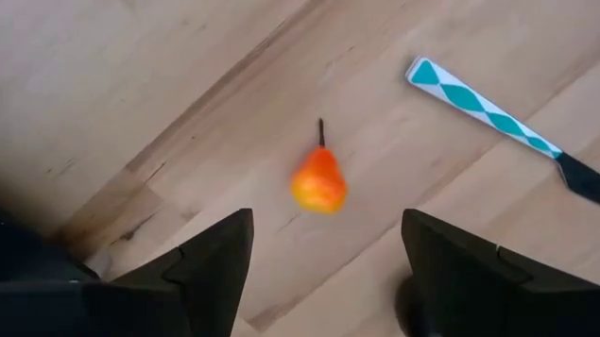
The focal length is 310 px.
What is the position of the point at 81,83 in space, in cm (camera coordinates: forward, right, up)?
(14.4, -10.3, 4.0)

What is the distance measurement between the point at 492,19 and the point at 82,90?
0.709 feet

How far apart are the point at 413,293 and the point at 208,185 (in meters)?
0.140

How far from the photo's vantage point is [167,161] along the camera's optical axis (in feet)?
0.529

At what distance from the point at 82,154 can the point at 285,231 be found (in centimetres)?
11.5

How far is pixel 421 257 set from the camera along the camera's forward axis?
9.2 cm

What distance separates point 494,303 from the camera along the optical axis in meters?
0.062

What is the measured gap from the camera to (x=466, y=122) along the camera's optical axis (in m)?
0.183

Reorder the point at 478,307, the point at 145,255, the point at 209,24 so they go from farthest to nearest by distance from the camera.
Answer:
the point at 145,255
the point at 209,24
the point at 478,307

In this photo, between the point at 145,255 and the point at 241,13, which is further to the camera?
the point at 145,255

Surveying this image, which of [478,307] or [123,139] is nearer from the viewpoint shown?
[478,307]

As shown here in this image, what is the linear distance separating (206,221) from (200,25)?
0.103m

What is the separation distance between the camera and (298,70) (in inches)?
6.26

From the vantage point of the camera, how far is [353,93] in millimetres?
167

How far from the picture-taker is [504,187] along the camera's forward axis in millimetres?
202

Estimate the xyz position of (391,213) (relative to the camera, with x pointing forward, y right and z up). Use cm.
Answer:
(19.3, 5.8, -2.9)

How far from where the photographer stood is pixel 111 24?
139 millimetres

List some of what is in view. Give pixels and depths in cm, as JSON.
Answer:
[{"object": "small orange-red fruit", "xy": [318, 184], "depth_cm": 14.8}]
